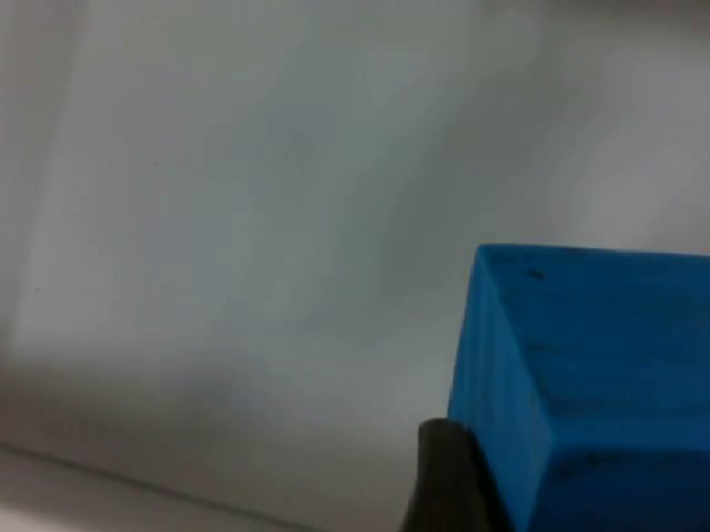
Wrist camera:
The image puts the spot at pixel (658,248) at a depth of 23.2 cm.
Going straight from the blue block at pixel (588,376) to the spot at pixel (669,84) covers 17.8 cm.
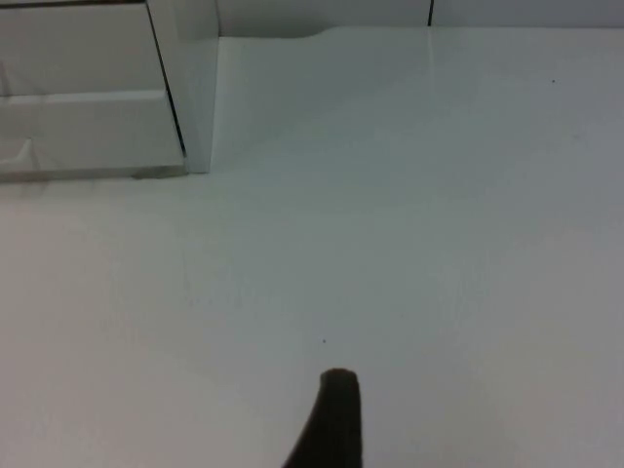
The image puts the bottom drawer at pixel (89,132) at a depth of 50.6 cm.
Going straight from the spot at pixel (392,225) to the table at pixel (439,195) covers 5.5 cm.
